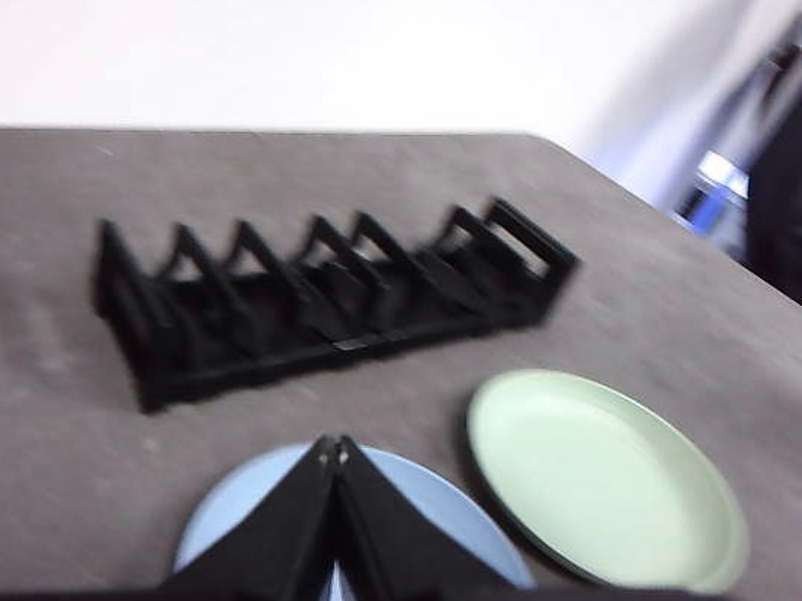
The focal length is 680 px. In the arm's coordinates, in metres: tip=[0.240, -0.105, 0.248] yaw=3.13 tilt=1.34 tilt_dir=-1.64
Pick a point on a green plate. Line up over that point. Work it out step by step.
Green plate: pixel (600, 481)
Going straight down, the gripper lands: below the image
Gap right in the image ≈ 0.262 m
Gap up in the image ≈ 0.256 m
Image right, in the arm's axes = (cos(yaw), sin(yaw)) = (cos(3.13), sin(3.13)) = (-1.000, 0.012)
Image up, in the arm's axes = (-sin(yaw), cos(yaw)) = (-0.012, -1.000)
Move = gap right * image right + gap up * image up = 0.262 * (-1.000, 0.012) + 0.256 * (-0.012, -1.000) = (-0.265, -0.253) m
New position = tip + move = (0.240, -0.105) + (-0.265, -0.253) = (-0.025, -0.358) m
Distance to move = sqrt((-0.265)^2 + (-0.253)^2) = 0.366 m
Already lined up (within 0.02 m)? 0.366 >= 0.02, so no
